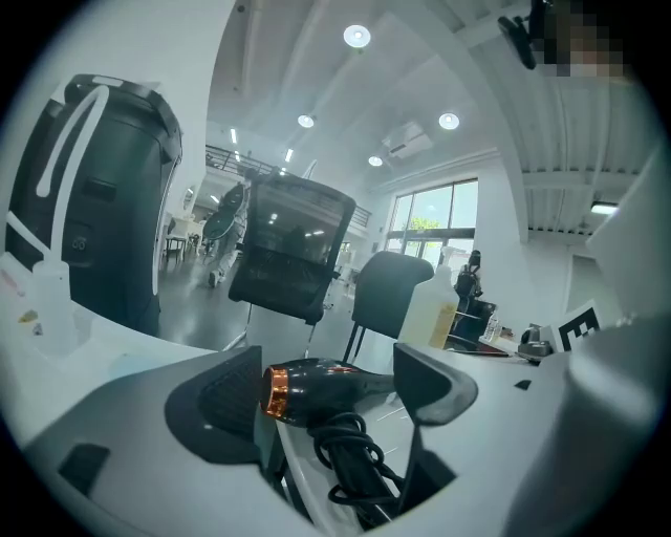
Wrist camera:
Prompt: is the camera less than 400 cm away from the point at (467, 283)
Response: Yes.

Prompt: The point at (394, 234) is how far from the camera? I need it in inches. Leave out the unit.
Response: 239.9

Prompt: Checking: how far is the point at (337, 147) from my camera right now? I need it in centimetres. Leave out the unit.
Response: 553.1

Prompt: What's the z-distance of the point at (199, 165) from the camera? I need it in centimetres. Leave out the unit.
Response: 237.4

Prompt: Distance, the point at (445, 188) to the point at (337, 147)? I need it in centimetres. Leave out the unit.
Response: 443.5

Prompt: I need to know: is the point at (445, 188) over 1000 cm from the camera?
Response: No.

